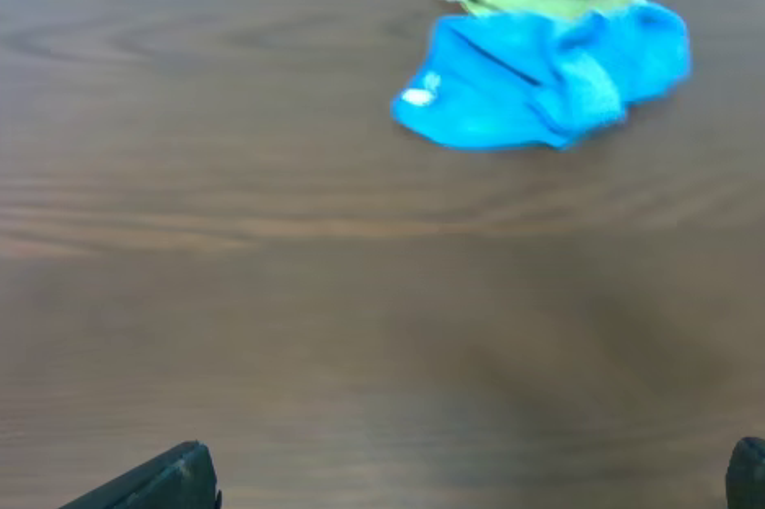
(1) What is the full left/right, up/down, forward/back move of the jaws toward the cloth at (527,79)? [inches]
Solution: right by 1.8 inches, up by 1.9 inches, forward by 14.3 inches
